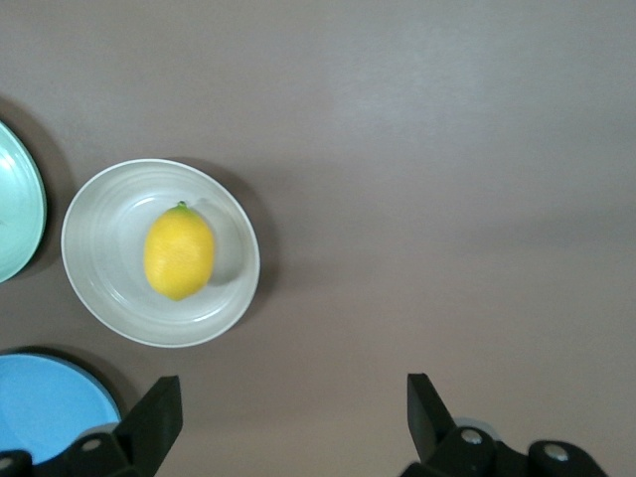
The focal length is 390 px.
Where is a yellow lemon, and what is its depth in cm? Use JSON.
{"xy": [179, 252], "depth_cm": 34.2}
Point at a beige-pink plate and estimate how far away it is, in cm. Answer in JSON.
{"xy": [104, 235], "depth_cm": 39.5}
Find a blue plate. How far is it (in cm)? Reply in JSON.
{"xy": [45, 407], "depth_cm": 44.9}
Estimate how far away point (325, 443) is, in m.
0.474
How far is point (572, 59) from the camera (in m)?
0.354
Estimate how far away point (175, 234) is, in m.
0.343
